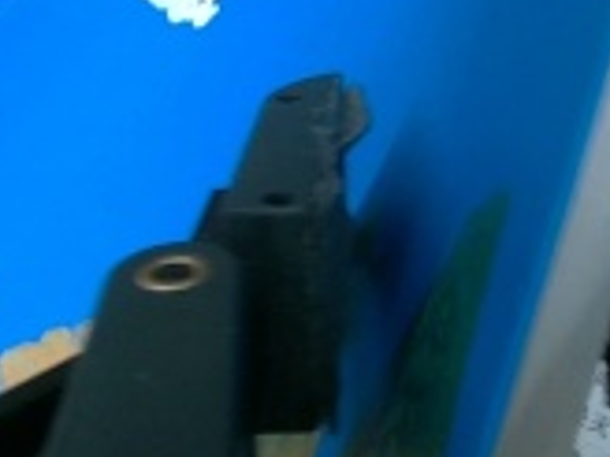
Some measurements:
Depth estimate for the spot at pixel x=515, y=395, please.
=> 2.9 inches
Guess how far the spot at pixel x=113, y=325 is from the lens.
=> 2.8 inches
depth from camera for the spot at pixel x=273, y=269
=> 3.2 inches
Does the camera see the spot at pixel x=563, y=317 from a shorter distance than the spot at pixel x=184, y=165?
=> Yes
What is the true 3D distance from the spot at pixel x=273, y=269 to the spot at pixel x=515, y=395?
=> 1.0 inches
closer to camera: the spot at pixel x=604, y=154 or the spot at pixel x=596, y=443?
=> The spot at pixel x=604, y=154
What's the length of the vector from the spot at pixel x=563, y=317 to the spot at pixel x=596, y=443?
=> 2.9 inches
